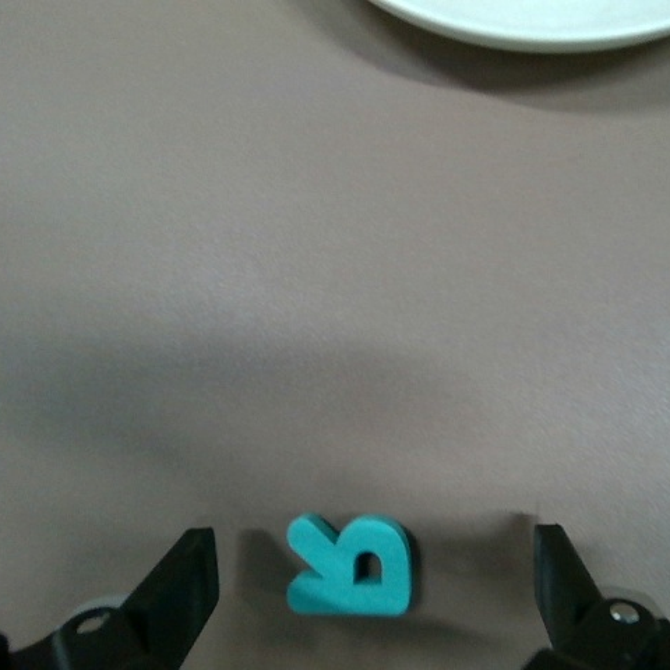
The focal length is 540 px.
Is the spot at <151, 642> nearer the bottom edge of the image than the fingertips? Yes.
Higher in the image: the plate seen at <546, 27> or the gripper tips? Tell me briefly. In the image, the plate seen at <546, 27> appears higher than the gripper tips.
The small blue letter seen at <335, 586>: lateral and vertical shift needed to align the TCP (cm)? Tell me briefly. The offset is 1.1 cm left and 0.8 cm down.
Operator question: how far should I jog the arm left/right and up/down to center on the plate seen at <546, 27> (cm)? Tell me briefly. I'd say 4.9 cm right and 14.7 cm up.
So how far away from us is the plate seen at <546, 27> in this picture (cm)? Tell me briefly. It's roughly 15.0 cm from the lens.
